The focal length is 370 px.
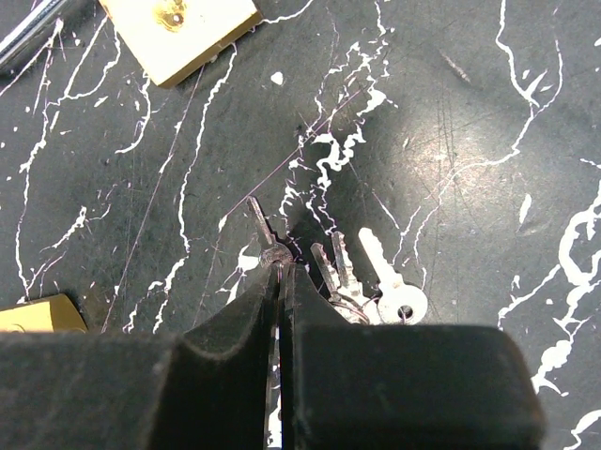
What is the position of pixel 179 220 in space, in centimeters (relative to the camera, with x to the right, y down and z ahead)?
(-5.1, -0.3, 15.7)

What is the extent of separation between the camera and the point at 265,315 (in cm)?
9.9

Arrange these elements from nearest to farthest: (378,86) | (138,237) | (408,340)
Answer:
(408,340), (378,86), (138,237)

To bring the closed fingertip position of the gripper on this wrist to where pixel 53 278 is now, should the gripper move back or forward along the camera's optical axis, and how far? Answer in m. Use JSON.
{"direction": "forward", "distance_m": 0.025}

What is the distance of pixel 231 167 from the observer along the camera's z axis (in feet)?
0.484

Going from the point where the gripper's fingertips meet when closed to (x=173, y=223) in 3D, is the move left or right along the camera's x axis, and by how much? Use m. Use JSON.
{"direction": "left", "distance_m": 0.046}

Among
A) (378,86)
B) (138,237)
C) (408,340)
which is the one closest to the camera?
(408,340)

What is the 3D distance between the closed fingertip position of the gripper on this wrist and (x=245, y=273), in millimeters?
18

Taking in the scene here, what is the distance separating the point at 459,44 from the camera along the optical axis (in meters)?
0.124

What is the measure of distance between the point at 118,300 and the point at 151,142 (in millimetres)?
75

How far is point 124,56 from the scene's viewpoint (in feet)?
0.474

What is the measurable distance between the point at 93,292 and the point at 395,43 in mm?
168

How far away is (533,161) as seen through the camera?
129 mm

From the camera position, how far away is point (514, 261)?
0.138 meters

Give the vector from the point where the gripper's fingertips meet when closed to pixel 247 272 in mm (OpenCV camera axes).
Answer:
(-15, 2, 8)

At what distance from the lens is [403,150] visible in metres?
0.135

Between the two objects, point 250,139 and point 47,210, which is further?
point 47,210

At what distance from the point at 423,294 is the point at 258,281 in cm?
6.7

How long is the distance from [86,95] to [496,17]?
6.16 inches

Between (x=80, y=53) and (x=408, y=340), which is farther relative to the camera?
(x=80, y=53)

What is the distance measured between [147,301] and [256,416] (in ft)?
0.358

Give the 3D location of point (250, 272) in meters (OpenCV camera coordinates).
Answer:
(-0.022, 0.019, 0.157)

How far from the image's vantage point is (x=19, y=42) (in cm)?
14.8

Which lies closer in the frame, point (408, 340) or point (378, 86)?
point (408, 340)

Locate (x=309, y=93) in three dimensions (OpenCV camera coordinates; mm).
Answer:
(3, -50, 136)

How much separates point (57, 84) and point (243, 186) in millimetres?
89

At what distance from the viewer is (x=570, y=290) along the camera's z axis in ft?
0.448
